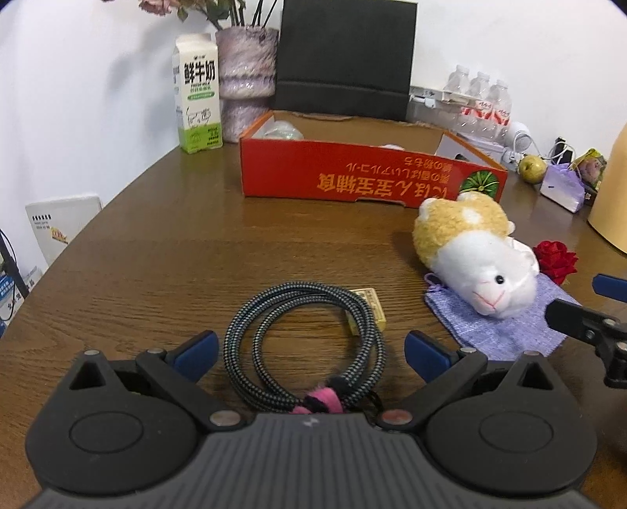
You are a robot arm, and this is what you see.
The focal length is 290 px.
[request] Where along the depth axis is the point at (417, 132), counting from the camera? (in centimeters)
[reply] About 47.7 cm
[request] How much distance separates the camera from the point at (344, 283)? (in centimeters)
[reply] About 22.0 cm
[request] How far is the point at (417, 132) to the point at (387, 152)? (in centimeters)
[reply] About 25.0 cm
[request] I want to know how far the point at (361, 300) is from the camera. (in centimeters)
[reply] About 17.3 cm
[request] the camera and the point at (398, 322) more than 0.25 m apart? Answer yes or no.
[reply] No
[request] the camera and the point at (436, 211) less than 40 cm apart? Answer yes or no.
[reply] Yes
